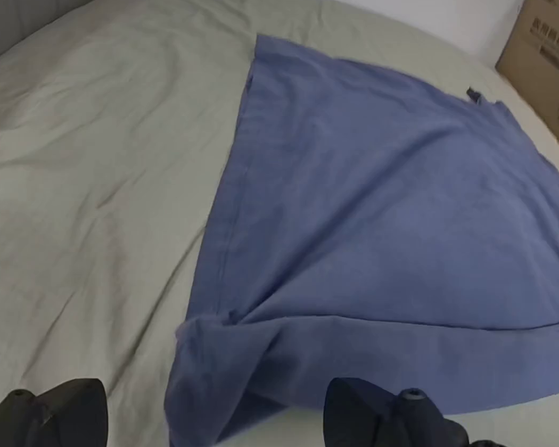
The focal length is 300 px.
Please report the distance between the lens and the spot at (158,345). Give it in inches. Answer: 6
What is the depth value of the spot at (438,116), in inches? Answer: 16
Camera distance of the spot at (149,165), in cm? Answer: 23
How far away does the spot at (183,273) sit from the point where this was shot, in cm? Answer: 18
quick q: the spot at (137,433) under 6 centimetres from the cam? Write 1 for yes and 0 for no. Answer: 0
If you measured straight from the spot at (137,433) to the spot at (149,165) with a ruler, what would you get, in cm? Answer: 20
